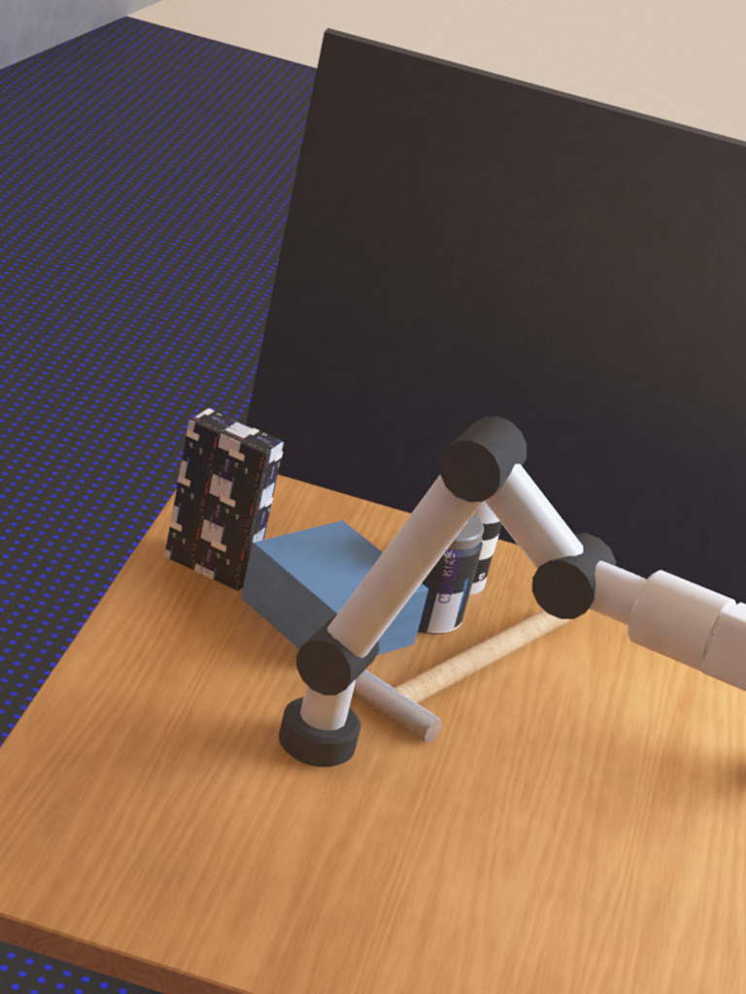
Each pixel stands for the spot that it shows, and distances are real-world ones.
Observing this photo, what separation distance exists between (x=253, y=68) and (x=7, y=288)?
6.498 ft

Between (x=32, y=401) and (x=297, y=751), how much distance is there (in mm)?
2579

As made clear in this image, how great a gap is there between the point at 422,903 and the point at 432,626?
0.438 metres

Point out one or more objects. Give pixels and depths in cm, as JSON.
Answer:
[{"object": "hammer", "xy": [446, 676], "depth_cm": 217.5}]

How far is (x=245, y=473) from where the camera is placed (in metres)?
2.212

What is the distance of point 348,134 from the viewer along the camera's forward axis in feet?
8.624

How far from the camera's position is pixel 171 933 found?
1791 millimetres

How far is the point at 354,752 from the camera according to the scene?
2.054 meters

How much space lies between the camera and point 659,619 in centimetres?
183.8

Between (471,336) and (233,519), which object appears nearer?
(233,519)

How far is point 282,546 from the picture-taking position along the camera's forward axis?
7.327ft

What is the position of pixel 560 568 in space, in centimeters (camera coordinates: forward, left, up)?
(187.3, -16.6, -6.3)

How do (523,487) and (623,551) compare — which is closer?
(523,487)

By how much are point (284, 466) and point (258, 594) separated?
2.091ft

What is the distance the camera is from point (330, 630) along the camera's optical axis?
1987 mm

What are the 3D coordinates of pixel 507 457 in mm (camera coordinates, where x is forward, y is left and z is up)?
(1840, -117, 34)

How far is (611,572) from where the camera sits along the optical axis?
187.9cm

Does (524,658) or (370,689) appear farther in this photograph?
(524,658)
